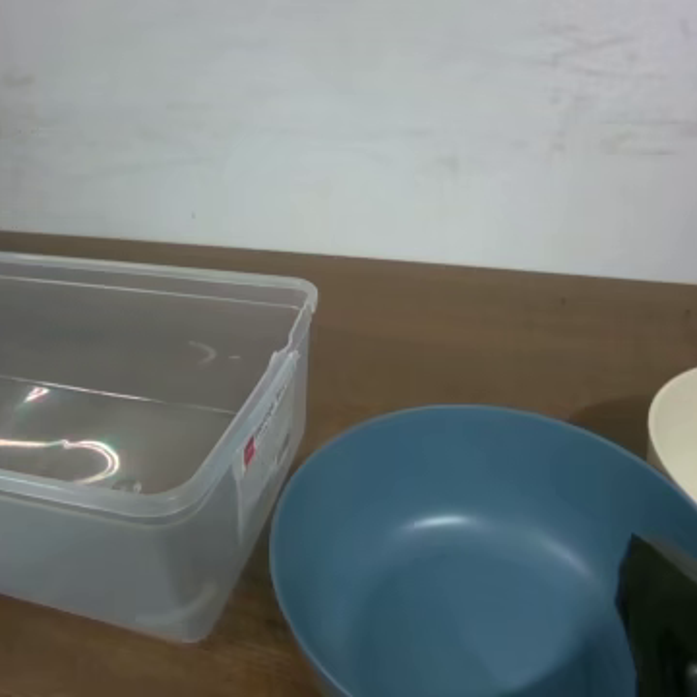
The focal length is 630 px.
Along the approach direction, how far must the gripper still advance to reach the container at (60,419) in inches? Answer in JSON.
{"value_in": 11.5}
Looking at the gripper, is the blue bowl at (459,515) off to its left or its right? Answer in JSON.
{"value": "right"}
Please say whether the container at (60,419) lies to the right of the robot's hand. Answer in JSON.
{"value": false}
